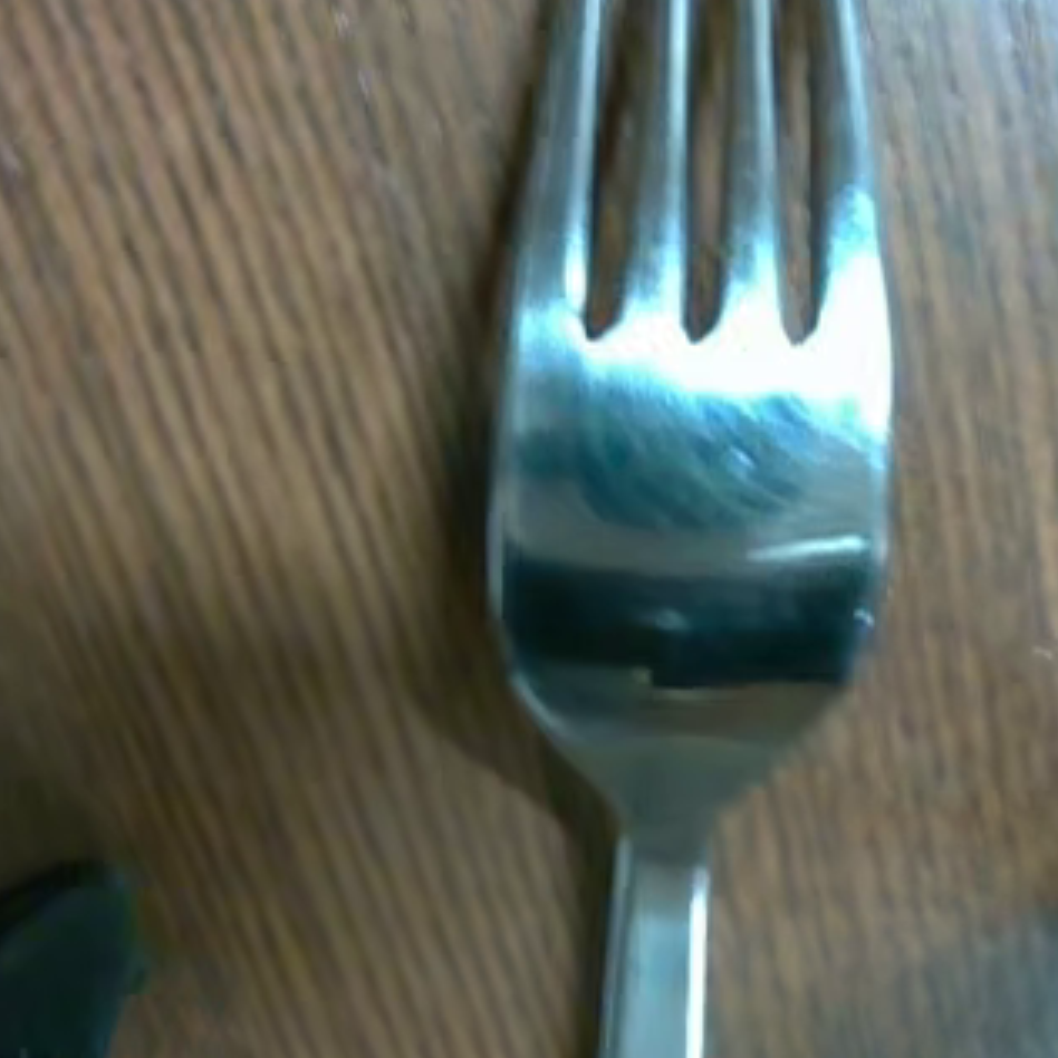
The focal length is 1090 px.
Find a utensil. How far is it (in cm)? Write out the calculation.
Pixel: (694, 453)
Opposite edges: (490, 525), (885, 525)
Size in the image = 885 - 490 = 395 px
Actual size ≈ 2.9 cm
Depth = focal length × actual size / size in the image = 1090 × 2.9 / 395 = 8.0 cm
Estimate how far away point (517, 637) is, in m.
0.081
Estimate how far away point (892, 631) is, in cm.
9.3
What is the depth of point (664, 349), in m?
0.079
